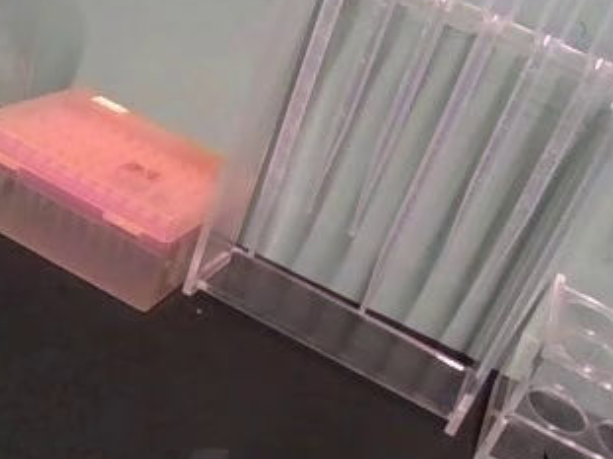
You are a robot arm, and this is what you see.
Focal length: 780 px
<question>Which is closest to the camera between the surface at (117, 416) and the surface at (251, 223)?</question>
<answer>The surface at (117, 416).</answer>
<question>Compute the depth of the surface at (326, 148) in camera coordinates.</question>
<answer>Around 0.414 m.</answer>
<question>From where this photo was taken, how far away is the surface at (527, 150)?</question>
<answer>Around 0.375 m.</answer>
